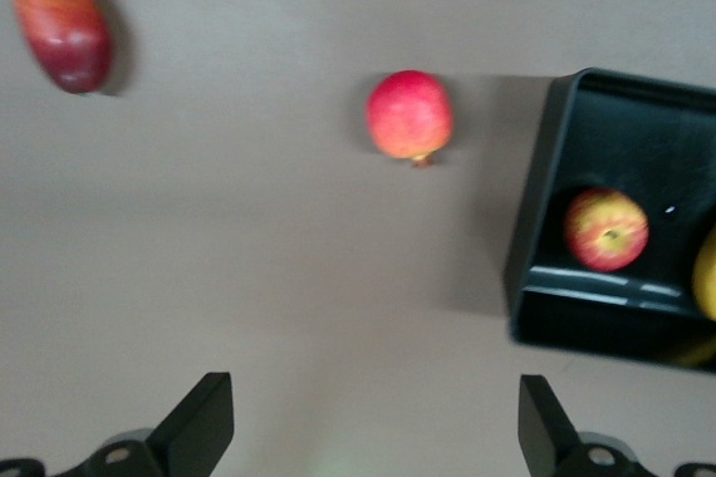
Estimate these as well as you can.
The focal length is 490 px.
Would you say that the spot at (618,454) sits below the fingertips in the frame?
yes

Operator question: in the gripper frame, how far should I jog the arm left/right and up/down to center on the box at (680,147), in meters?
0.280 metres right, 0.102 metres up

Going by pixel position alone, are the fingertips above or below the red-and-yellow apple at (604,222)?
below

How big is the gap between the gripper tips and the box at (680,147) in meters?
about 0.439 metres

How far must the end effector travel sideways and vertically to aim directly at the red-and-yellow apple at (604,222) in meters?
0.187 metres right, 0.033 metres up

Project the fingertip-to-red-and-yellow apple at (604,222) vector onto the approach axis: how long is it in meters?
about 0.272 metres

